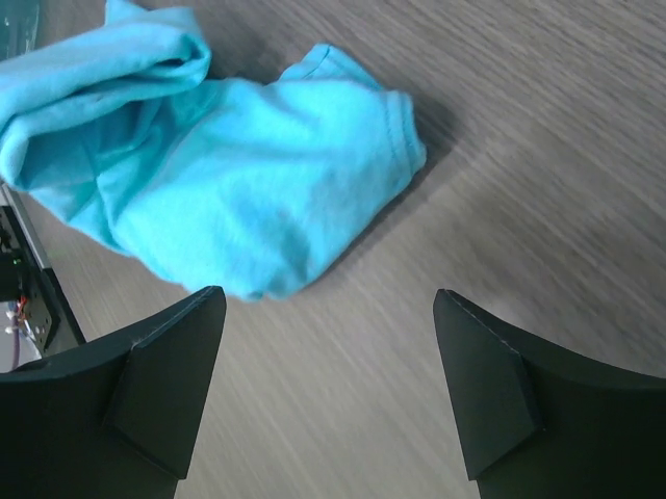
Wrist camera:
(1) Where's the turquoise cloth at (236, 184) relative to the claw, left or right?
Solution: Left, that's it.
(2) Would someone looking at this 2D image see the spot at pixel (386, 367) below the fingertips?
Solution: Yes.
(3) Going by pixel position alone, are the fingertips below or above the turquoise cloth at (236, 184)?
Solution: In the photo, the fingertips are below the turquoise cloth at (236, 184).
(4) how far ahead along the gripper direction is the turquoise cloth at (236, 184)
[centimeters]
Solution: It's 6.5 cm.
